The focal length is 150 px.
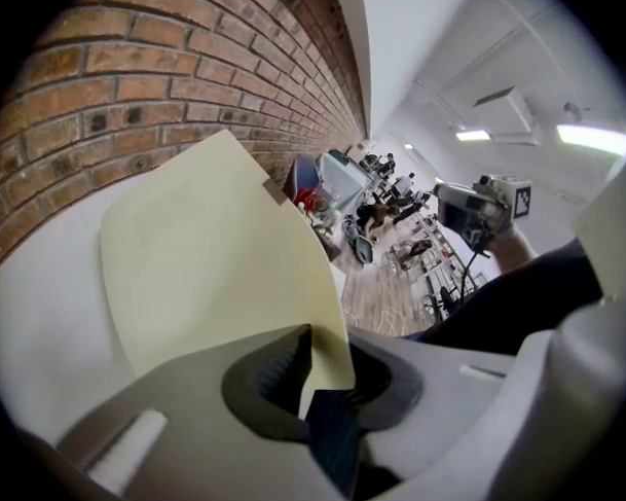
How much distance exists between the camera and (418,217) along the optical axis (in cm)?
342.6

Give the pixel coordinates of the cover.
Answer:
(209, 256)

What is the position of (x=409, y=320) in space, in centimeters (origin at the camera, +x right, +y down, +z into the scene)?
(139.3, 101.2, 189.9)

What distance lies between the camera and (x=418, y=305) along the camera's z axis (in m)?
2.296

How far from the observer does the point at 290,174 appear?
0.781 meters

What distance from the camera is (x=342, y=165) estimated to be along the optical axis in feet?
5.747

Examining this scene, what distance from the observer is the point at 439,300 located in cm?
250.6

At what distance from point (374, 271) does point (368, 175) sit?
2067mm

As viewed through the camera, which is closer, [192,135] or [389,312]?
[192,135]

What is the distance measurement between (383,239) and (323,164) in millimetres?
2118

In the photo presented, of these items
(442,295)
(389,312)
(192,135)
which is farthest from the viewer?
(442,295)

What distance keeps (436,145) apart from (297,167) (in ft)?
14.677

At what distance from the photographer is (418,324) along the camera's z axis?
6.422 feet

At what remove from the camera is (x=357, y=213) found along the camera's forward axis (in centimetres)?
260.8

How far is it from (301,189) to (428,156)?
172.99 inches

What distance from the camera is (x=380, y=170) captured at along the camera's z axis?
342.3 cm

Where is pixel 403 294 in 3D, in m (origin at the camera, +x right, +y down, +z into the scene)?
(1.441, 0.706, 2.201)

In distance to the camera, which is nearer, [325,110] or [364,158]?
[325,110]
